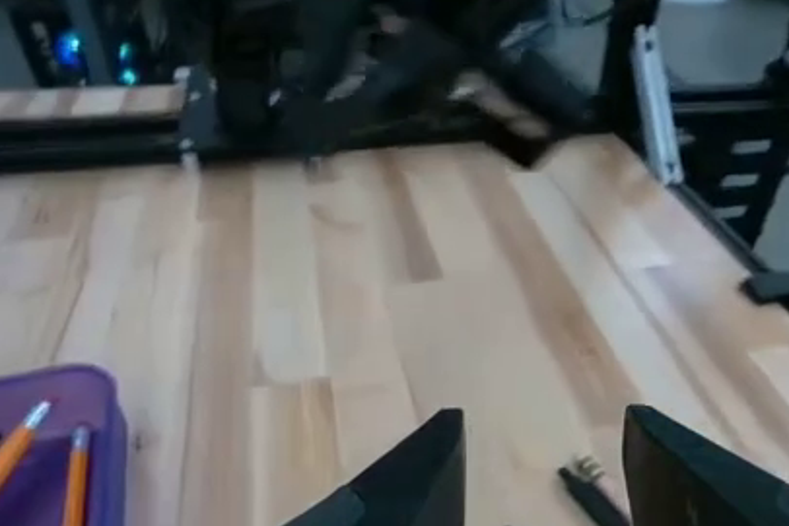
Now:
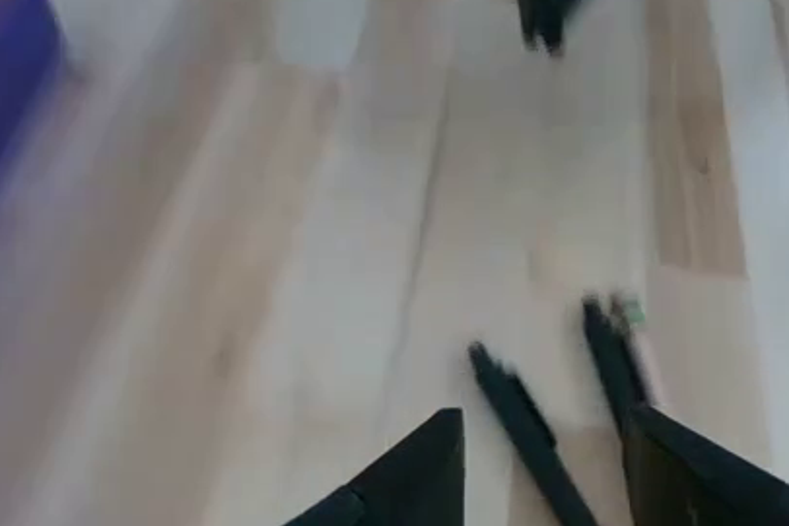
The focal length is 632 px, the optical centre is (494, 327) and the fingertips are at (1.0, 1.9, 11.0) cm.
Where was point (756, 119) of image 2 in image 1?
[604, 299]
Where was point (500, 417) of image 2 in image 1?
out of view
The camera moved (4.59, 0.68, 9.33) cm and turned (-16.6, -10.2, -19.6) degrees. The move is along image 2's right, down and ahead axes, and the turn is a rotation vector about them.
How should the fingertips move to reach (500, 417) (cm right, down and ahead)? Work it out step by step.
In image 1: out of view, so can't triangulate
Estimated depth: about 20.5 cm
Right of the camera = (x - centre x) * depth / focal length = (500 - 494) * 20.5 / 632 = 0.2 cm
Down from the camera = (y - centre y) * depth / focal length = (417 - 327) * 20.5 / 632 = 2.9 cm
Offset = (right, down, depth) - fingertips = (0.2, 2.9, 20.5) - (1.0, 1.9, 11.0) = (-0.8, 1.0, 9.5) cm
Between the fingers? no
